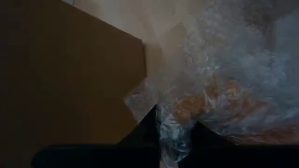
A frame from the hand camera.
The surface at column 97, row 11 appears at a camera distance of 0.305 m.
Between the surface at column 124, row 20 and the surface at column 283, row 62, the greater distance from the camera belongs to the surface at column 124, row 20.
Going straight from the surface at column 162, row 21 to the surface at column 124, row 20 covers 0.078 m.
